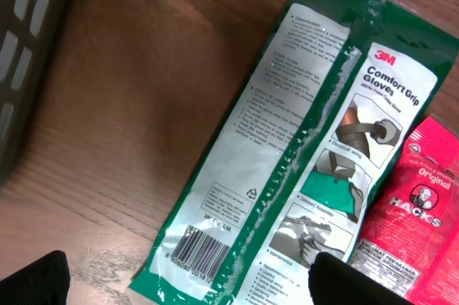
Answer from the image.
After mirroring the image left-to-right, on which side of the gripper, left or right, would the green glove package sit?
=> Left
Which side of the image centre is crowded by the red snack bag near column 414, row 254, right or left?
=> Right
